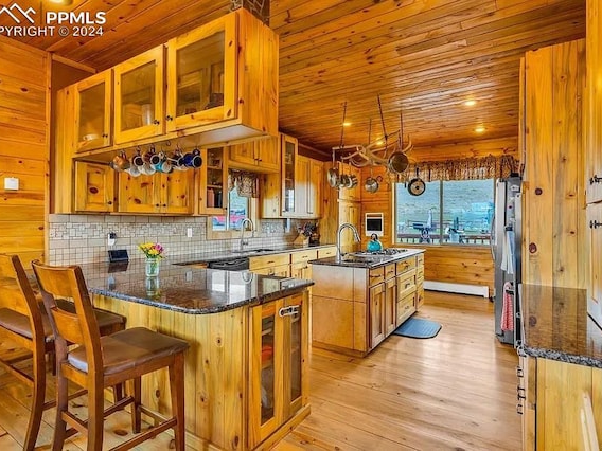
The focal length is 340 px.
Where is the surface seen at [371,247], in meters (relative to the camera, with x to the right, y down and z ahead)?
(0.90, 0.28, 4.29)

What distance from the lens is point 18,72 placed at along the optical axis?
2.72 m

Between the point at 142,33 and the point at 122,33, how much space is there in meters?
0.15

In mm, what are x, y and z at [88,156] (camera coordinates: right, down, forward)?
(-1661, -544, 2731)

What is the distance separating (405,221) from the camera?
660cm

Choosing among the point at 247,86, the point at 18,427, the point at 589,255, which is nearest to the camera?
the point at 589,255

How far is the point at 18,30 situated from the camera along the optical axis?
2559mm

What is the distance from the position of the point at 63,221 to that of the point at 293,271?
266cm

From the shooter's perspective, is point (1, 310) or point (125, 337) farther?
point (1, 310)

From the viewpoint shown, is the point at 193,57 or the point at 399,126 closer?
the point at 193,57

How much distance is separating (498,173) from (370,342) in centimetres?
382

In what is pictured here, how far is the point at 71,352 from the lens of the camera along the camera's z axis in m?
1.59

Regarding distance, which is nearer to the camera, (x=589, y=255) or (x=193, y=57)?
(x=589, y=255)

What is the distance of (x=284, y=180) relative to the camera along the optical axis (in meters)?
5.05

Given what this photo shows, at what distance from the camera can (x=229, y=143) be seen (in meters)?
2.25

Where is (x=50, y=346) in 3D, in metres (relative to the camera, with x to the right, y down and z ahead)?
(-1.42, 0.69, 1.99)

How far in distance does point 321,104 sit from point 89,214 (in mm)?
2676

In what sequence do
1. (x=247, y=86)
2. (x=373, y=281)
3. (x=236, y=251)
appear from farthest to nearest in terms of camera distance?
(x=236, y=251) > (x=373, y=281) > (x=247, y=86)

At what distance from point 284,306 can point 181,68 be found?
1.52 metres

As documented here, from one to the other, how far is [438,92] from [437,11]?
1495 millimetres

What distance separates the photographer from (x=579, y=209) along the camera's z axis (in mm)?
1861

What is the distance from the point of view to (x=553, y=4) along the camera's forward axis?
2080 millimetres

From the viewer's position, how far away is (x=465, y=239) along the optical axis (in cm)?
602
